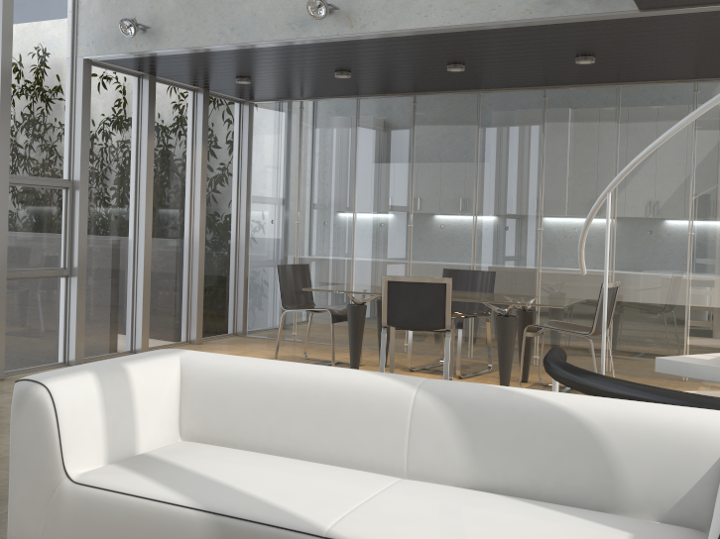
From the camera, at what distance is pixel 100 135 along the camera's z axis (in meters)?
7.86

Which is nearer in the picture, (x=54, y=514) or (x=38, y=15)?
(x=54, y=514)

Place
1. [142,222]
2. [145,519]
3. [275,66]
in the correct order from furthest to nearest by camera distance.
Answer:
[142,222] → [275,66] → [145,519]

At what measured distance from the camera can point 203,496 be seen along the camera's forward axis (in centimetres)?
290

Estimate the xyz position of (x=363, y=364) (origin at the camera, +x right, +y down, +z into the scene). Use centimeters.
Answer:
(3, 89, 836)

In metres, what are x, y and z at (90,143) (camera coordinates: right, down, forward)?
(-2.42, -1.14, 7.75)

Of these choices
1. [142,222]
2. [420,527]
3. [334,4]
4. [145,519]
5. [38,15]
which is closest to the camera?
[420,527]

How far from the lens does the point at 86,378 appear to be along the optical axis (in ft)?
10.7

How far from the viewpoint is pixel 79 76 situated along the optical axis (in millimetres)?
7459

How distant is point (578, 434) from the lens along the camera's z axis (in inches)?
119

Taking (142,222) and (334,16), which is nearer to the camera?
(334,16)

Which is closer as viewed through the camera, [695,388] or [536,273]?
[695,388]

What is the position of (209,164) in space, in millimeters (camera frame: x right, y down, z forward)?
(-1639, -1141, 9480)

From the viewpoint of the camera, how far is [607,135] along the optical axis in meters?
8.37

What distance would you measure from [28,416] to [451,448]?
1.52 m

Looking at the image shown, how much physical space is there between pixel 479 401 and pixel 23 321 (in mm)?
5074

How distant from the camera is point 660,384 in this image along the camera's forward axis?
7.87m

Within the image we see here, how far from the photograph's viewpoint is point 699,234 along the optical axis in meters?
8.03

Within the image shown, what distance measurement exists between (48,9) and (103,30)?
18.9 inches

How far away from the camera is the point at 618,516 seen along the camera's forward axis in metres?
2.90

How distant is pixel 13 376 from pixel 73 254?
3.88 ft

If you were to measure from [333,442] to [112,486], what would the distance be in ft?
2.76

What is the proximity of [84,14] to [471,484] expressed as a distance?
19.3 ft
